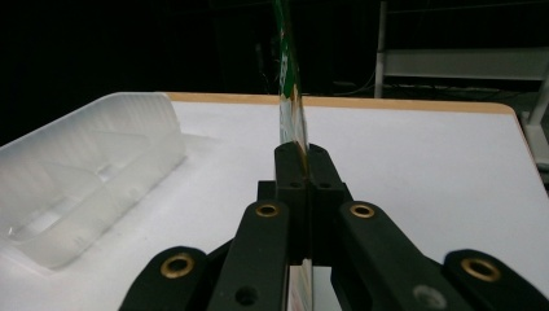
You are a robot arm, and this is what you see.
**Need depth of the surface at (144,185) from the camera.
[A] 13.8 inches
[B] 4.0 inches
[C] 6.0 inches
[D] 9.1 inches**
A

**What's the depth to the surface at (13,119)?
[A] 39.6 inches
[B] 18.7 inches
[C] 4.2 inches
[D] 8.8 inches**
A

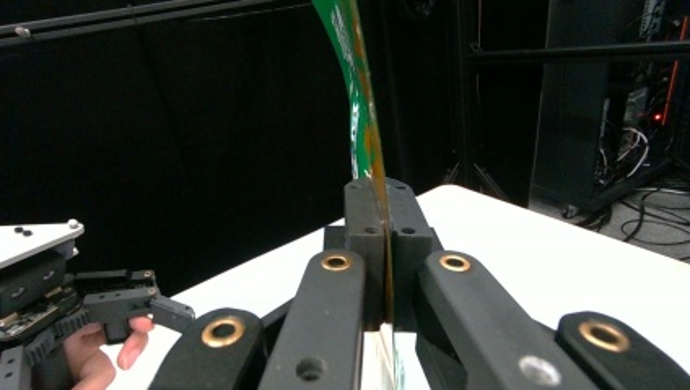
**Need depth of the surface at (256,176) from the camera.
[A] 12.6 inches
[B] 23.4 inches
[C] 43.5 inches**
C

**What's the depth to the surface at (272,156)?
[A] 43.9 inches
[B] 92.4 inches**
A

